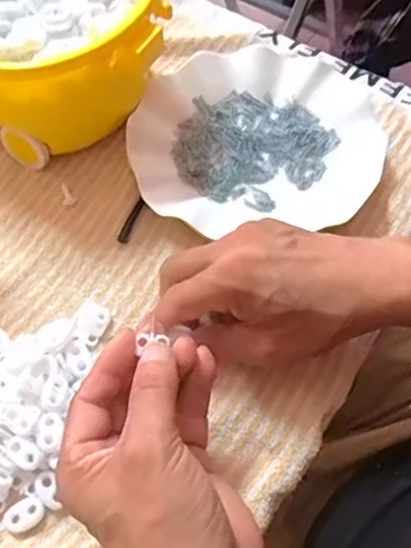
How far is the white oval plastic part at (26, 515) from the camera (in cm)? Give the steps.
Edges: (4, 529), (41, 501)
Physical size ≈ 2.6 cm
Size in the image = √((41 − 4)² + (529 − 501)²) = 46 px
Focal length ≈ 580 px
Distance from the camera = focal length × physical size / size in the image = 580 × 2.6 / 46 = 32.8 cm
